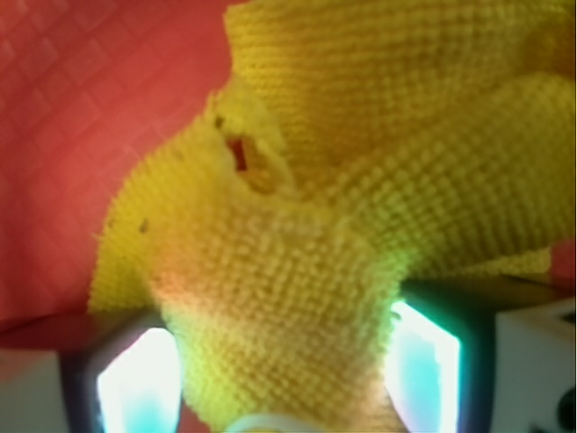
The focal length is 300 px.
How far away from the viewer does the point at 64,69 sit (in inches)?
2.69

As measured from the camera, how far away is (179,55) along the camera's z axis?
0.07 metres

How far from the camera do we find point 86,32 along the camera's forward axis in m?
0.07

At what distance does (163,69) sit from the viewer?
7.1 centimetres

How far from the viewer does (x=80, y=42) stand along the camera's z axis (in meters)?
0.07

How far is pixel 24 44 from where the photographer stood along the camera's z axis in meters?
0.07
